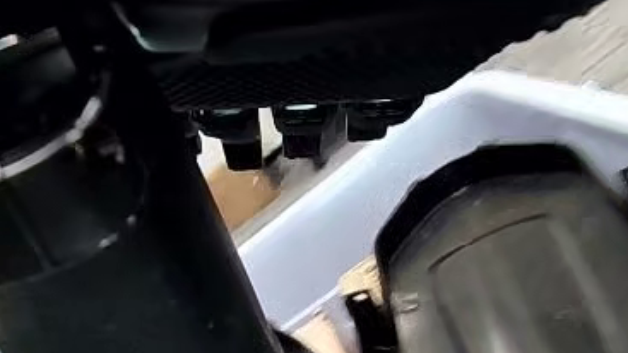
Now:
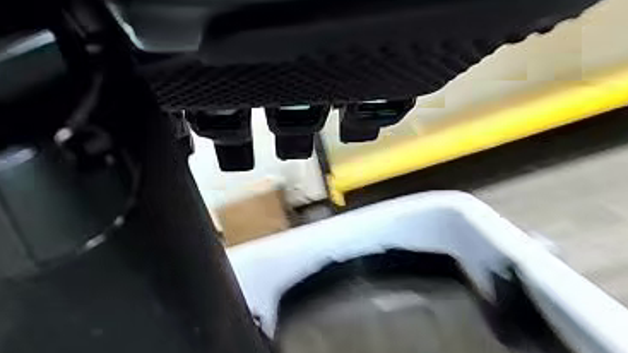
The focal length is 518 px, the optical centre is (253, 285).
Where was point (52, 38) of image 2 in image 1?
on the gripper
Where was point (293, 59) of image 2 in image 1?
on the gripper
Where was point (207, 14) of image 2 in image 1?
on the gripper
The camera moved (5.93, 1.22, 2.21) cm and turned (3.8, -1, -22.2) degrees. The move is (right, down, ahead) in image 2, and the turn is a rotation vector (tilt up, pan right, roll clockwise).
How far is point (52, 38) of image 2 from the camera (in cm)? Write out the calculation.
In image 1: it moves with the camera, so can't triangulate
Estimated depth ≈ 5.0 cm
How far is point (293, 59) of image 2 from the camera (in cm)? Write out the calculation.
In image 1: it moves with the camera, so can't triangulate
Estimated depth ≈ 5.9 cm
